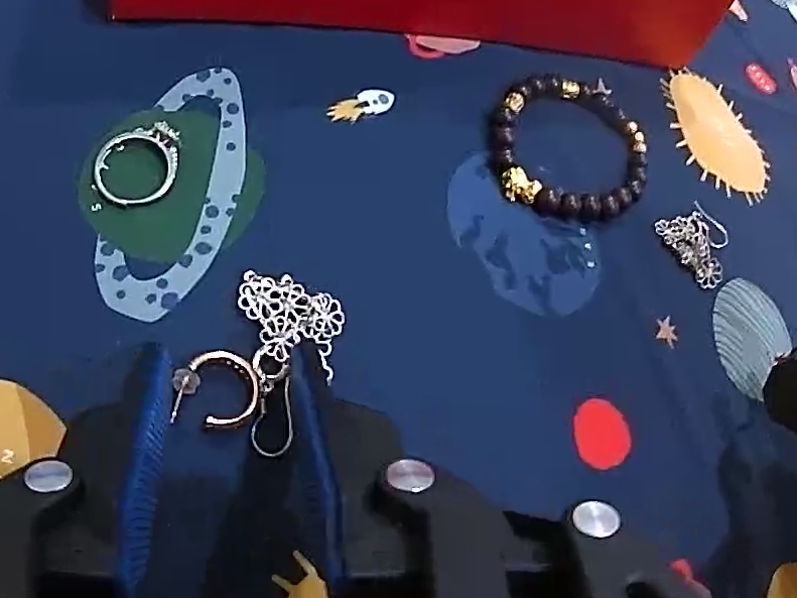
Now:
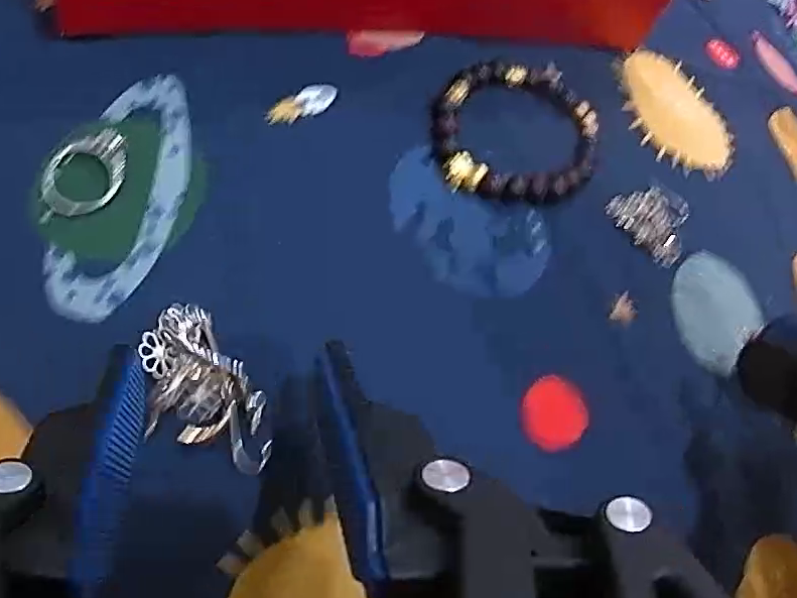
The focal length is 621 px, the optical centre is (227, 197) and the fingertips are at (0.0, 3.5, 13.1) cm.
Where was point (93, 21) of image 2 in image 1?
[147, 4]
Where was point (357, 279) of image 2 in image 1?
[415, 291]
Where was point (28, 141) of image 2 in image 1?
[76, 127]
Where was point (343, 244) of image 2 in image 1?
[401, 253]
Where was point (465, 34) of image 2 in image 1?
[518, 43]
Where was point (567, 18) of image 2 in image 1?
[616, 33]
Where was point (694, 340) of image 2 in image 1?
[732, 365]
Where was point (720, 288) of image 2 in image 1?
[755, 314]
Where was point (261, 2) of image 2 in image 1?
out of view
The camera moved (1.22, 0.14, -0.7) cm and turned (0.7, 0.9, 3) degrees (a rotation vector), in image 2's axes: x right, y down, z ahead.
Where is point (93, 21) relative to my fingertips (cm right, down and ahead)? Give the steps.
In image 1: (147, 4)
Lens distortion: too large to triangulate
Estimated depth ≈ 18.3 cm
Right of the camera ≈ -4.1 cm
Down from the camera ≈ -5.4 cm
From the fingertips = (right, down, depth) − fingertips = (-4.1, -5.4, 18.3) − (0.0, 3.5, 13.1) = (-4.1, -8.9, 5.2) cm
Would the fingertips close on that exact spot? no
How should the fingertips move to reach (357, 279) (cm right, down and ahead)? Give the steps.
In image 1: (415, 291)
Lens distortion: too large to triangulate
Estimated depth ≈ 15.4 cm
Right of the camera = (x − centre x) × depth / focal length = (357 − 227) × 15.4 / 621 = 3.2 cm
Down from the camera = (y − centre y) × depth / focal length = (279 − 197) × 15.4 / 621 = 2.0 cm
From the fingertips = (right, down, depth) − fingertips = (3.2, 2.0, 15.4) − (0.0, 3.5, 13.1) = (3.2, -1.5, 2.3) cm
Would the fingertips close on that exact spot? no
